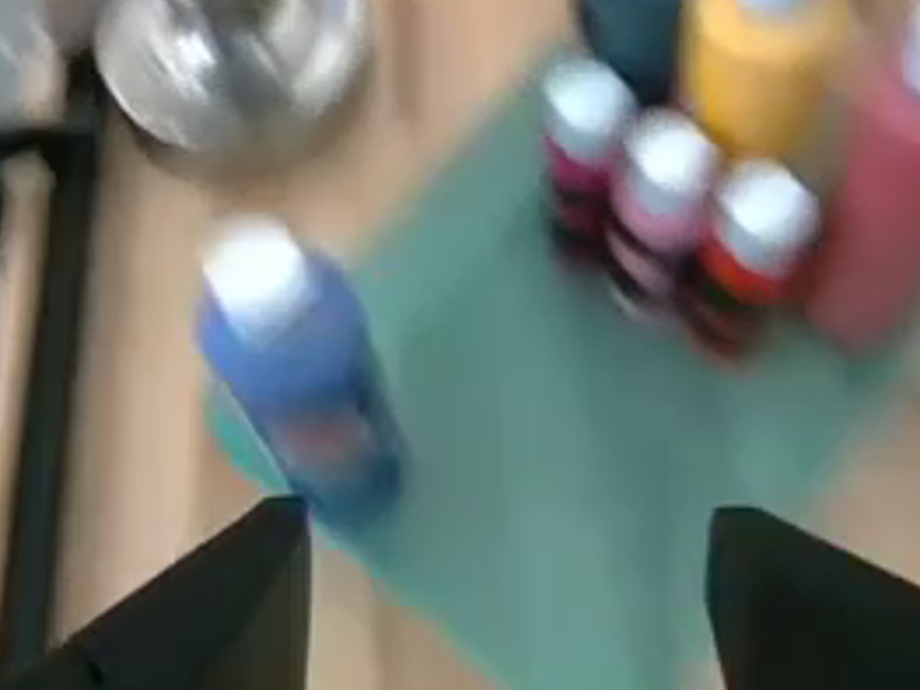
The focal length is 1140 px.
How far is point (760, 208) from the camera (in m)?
0.379
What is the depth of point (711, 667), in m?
0.415
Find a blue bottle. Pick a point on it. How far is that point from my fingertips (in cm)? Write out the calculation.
Where the fingertips would meet: at (513, 549), depth ≈ 11.0 cm
Blue bottle: at (299, 369), depth ≈ 33.1 cm
Forward = object depth − fingertip depth = 33.1 − 11.0 = 22.1 cm
Right of the fingertips ≈ -4.2 cm
Down from the fingertips ≈ -1.4 cm
Total distance = √(forward² + right² + down²) = √(22.1² + (-4.2)² + (-1.4)²) = 22.5 cm
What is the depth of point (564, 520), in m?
0.444
